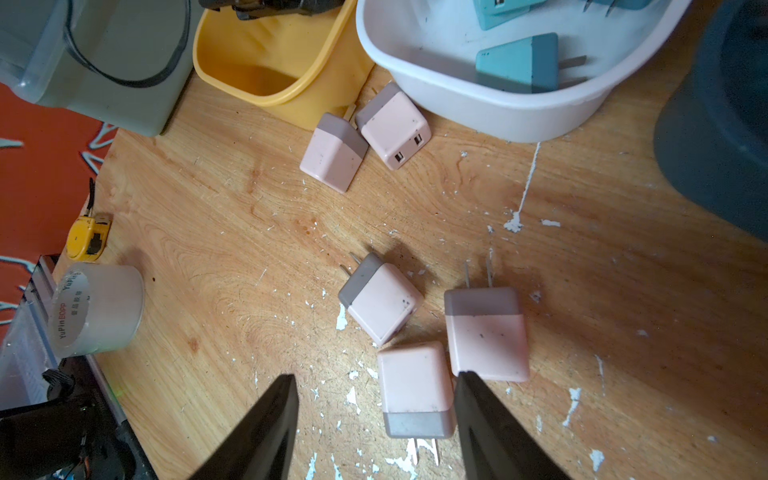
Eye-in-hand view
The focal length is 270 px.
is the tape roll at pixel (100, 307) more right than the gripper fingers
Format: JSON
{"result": false}
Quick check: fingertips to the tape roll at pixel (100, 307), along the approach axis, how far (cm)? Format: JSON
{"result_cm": 16.0}
